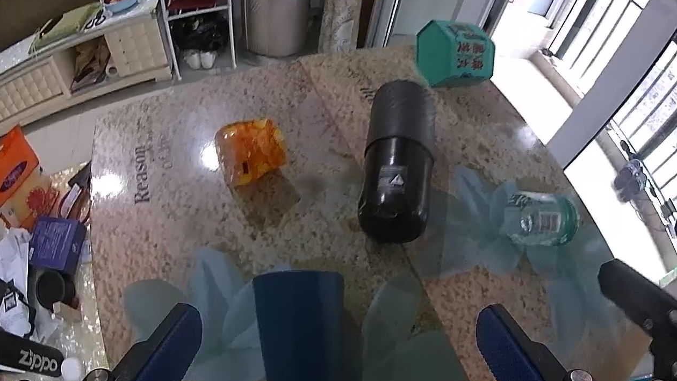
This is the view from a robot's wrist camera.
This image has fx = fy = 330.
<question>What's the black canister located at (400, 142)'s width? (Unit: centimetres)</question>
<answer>My estimate is 7 cm.</answer>
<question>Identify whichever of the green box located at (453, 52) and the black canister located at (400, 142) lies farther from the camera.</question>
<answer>The green box, it's more distant.</answer>
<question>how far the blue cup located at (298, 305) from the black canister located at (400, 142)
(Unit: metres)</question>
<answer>They're about 0.18 m apart.</answer>
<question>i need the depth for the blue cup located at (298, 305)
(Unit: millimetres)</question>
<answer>I'd estimate 231 mm.</answer>
